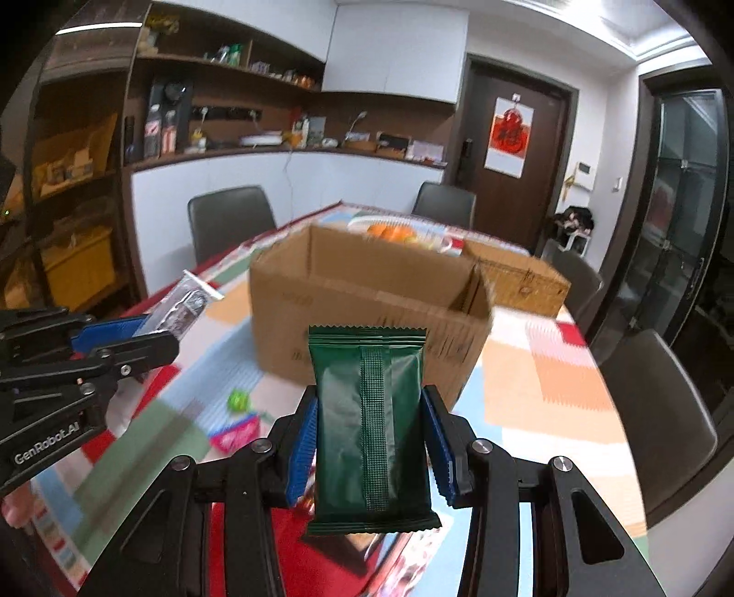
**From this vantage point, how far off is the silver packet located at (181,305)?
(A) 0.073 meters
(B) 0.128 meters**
B

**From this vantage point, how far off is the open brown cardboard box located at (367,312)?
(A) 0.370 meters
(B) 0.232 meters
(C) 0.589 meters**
B

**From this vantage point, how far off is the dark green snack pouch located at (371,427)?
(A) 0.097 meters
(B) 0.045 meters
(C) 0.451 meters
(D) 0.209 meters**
A

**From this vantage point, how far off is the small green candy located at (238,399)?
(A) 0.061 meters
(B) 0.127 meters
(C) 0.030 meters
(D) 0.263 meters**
D

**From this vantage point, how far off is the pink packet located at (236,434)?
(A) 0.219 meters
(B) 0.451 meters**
A

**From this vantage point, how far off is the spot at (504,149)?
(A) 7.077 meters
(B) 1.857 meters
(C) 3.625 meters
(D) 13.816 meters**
B

